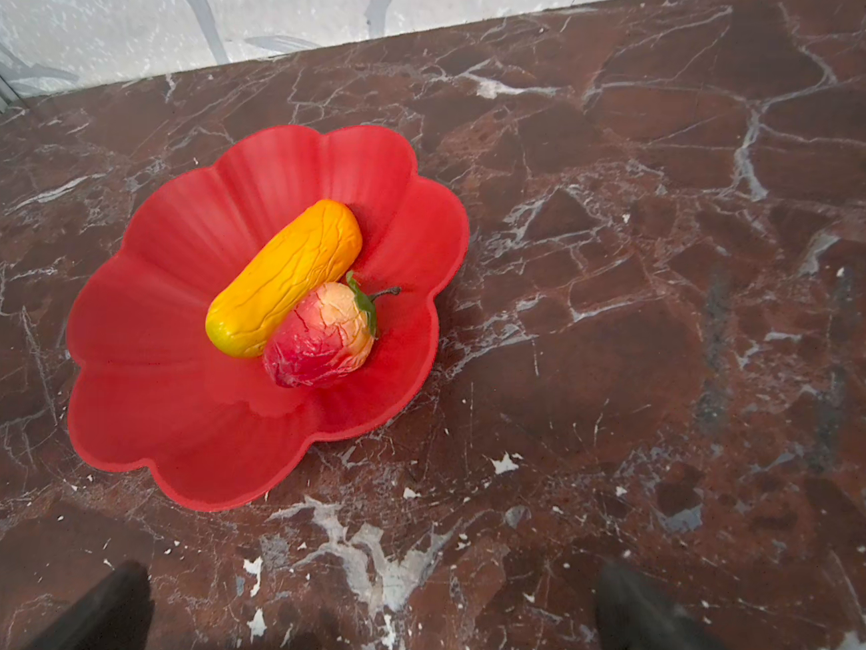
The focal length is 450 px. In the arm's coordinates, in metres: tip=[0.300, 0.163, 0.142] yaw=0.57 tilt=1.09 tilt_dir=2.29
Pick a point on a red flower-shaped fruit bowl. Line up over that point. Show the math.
Red flower-shaped fruit bowl: at (182, 410)
Where the gripper would land: (448, 621)
Offset right in the picture ≈ -0.151 m
Offset up in the picture ≈ 0.107 m
Picture right, in the arm's axes = (cos(yaw), sin(yaw)) = (cos(0.57), sin(0.57)) = (0.842, 0.540)
Picture up, in the arm's axes = (-sin(yaw), cos(yaw)) = (-0.540, 0.842)
Move = offset right × picture right + offset up × picture up = -0.151 × (0.842, 0.540) + 0.107 × (-0.540, 0.842) = (-0.185, 0.009) m
Target = tip + move = (0.300, 0.163) + (-0.185, 0.009) = (0.115, 0.172) m
Distance to move = √((-0.185)² + 0.009²) = 0.185 m
Lined up before moving (within 0.02 m)? 0.185 ≥ 0.02, so no
